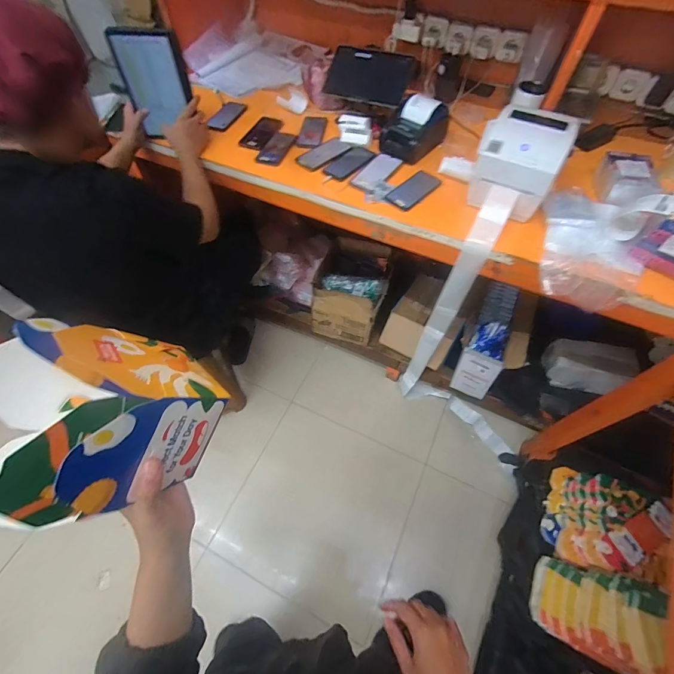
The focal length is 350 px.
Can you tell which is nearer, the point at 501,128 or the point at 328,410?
the point at 501,128

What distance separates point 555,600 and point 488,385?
627mm

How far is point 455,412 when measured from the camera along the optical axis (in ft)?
4.866

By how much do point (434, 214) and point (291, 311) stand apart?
87.6 centimetres

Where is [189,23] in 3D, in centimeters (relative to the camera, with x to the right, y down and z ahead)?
(-51.4, -108.9, 121.7)

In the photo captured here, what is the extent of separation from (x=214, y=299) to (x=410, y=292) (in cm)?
76.2

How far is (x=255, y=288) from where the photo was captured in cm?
166.7

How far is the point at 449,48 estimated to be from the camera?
3.757 ft

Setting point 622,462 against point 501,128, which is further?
point 622,462

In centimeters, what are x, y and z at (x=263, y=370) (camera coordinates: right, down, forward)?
(-33.8, 15.2, 160.4)

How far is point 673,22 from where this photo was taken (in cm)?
93.2

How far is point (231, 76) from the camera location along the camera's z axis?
1.301m

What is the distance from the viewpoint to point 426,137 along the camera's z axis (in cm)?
97.5

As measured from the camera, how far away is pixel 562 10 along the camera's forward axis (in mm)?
937

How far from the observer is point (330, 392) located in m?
1.535

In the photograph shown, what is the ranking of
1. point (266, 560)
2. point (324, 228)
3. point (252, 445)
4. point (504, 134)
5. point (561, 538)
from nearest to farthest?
point (504, 134)
point (561, 538)
point (266, 560)
point (252, 445)
point (324, 228)

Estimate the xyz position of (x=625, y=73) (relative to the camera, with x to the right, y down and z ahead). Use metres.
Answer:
(0.865, -0.789, 1.050)

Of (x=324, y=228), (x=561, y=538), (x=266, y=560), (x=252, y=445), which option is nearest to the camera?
(x=561, y=538)

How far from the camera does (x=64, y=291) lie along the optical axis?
1.262 meters

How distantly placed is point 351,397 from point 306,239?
2.423 feet

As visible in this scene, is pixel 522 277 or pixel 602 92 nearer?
pixel 522 277

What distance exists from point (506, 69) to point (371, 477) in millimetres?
1501

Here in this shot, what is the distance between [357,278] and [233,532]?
1063mm
